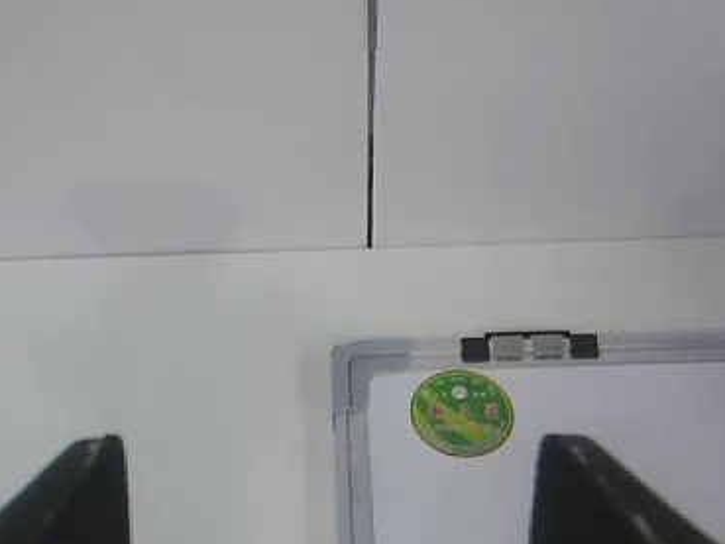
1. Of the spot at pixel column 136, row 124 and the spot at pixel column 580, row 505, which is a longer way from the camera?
spot at pixel column 136, row 124
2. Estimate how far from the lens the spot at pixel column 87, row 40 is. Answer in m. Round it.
0.49
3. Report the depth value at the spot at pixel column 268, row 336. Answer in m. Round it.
0.56
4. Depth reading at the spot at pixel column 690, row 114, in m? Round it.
0.55
